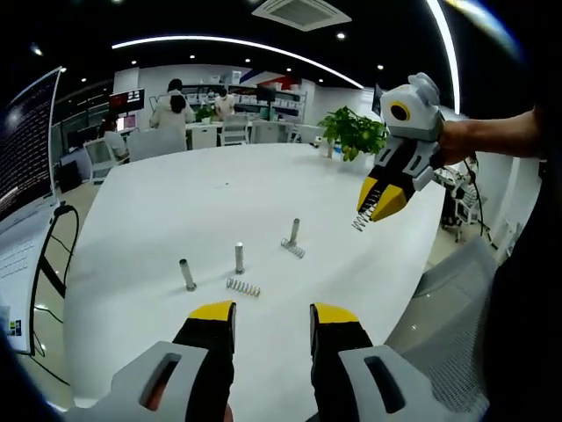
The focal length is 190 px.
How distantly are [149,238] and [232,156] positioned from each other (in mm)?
674

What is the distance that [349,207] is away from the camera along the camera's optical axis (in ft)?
1.768

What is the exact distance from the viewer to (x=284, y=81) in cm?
522.9

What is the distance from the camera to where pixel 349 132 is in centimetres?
75.7

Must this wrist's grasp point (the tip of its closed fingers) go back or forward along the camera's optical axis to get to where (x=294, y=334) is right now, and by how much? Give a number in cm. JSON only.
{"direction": "forward", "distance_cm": 9.5}

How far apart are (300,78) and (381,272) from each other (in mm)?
7387

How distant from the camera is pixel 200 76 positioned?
393.8 centimetres

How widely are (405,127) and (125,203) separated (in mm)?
678

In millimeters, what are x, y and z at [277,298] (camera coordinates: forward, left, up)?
(258, -1, -117)

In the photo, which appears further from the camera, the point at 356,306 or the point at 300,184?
the point at 300,184

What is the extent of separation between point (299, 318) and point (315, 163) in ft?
2.736

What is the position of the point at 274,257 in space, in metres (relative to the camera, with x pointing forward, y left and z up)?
(0.332, 0.003, -0.068)

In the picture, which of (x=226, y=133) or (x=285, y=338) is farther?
(x=226, y=133)

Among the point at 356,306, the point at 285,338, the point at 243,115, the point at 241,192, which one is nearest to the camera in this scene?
the point at 285,338

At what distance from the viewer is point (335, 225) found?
44.4 centimetres

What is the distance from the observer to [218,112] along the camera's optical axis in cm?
352.3

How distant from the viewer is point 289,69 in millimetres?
4906

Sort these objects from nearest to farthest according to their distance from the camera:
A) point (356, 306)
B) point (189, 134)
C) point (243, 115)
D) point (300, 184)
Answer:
point (356, 306), point (300, 184), point (189, 134), point (243, 115)

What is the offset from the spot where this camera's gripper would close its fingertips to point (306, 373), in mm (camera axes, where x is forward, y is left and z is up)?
(48, -33, -125)

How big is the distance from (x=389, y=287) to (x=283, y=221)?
27.7 centimetres

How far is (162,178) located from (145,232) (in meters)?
0.341

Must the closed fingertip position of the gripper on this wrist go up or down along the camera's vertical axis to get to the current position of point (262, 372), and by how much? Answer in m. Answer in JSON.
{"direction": "down", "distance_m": 0.119}

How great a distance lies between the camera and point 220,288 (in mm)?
260

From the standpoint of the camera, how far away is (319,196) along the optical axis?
0.575 m

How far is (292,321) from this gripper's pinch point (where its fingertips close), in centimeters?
13.9

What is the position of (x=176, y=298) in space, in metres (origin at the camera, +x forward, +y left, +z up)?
(0.230, 0.149, -0.117)
